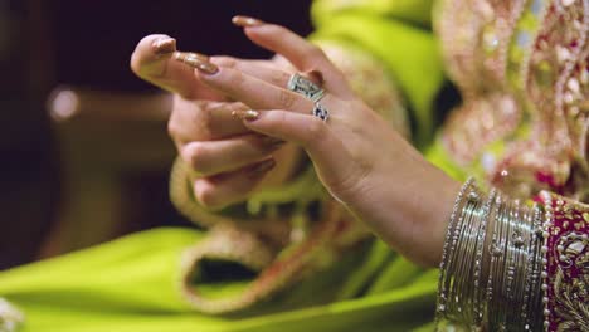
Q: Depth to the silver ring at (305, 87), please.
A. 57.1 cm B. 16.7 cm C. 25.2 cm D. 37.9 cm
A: A. 57.1 cm
